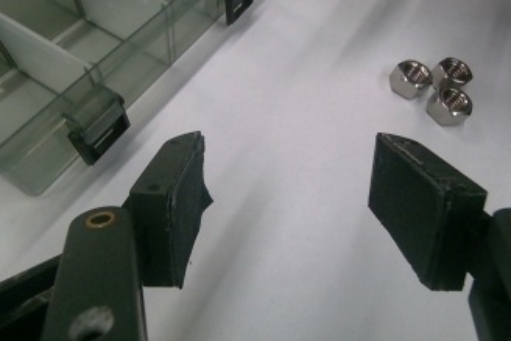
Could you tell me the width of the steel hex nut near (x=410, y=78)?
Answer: 21 millimetres
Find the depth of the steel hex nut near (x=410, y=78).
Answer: 202 millimetres
